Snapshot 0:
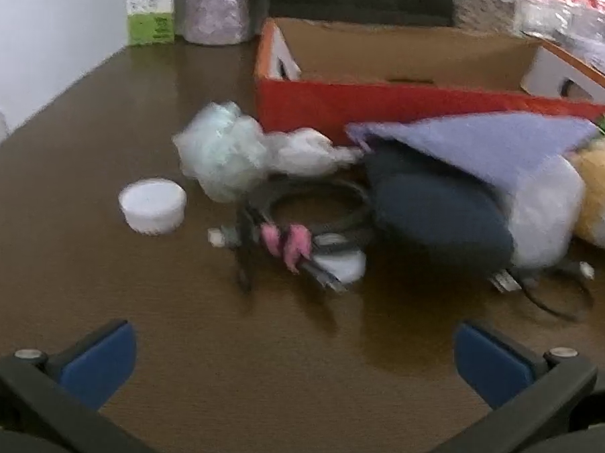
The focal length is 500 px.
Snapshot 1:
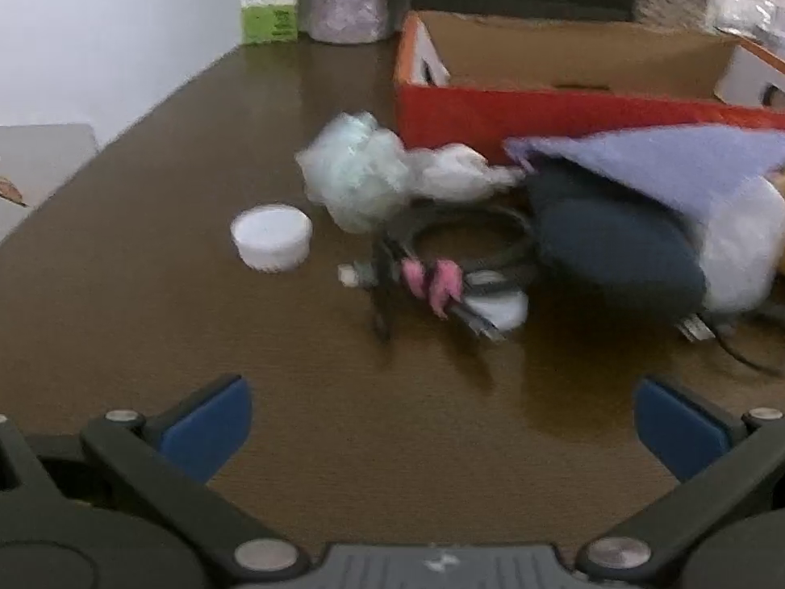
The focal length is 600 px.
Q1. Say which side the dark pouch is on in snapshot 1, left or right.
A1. Right.

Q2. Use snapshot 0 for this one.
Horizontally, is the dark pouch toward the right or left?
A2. Right.

